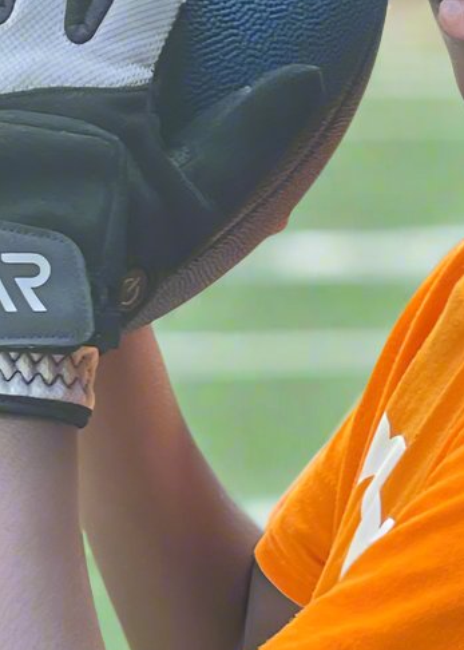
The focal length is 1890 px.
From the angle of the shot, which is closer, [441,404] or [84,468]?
[441,404]

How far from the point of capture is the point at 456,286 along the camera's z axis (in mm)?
1054

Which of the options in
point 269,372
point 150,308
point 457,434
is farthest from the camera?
point 269,372

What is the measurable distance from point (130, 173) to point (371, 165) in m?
8.03

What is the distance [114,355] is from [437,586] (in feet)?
1.37

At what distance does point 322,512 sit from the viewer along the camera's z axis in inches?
46.1

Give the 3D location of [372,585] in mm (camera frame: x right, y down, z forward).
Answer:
(61, 113, 823)

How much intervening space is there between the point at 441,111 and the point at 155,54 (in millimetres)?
9878

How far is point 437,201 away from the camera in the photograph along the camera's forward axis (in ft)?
26.0

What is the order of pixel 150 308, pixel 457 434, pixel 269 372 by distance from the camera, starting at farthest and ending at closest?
pixel 269 372 → pixel 150 308 → pixel 457 434

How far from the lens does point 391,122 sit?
33.8 feet

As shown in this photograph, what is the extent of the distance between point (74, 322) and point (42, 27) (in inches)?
5.7

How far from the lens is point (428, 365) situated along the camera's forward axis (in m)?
1.03

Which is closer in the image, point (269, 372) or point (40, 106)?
point (40, 106)

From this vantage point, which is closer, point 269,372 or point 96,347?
point 96,347

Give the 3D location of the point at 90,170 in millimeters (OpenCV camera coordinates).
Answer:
(-69, -75, 921)

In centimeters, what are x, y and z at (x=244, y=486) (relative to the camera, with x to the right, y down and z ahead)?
(3, 36, 426)

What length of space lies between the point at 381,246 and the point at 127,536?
19.2 feet

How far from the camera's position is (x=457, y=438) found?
2.86 ft

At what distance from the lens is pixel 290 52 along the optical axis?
1.03m

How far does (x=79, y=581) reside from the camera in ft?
2.93

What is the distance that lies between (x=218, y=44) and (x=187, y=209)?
10 cm

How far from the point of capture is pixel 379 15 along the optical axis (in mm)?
1109
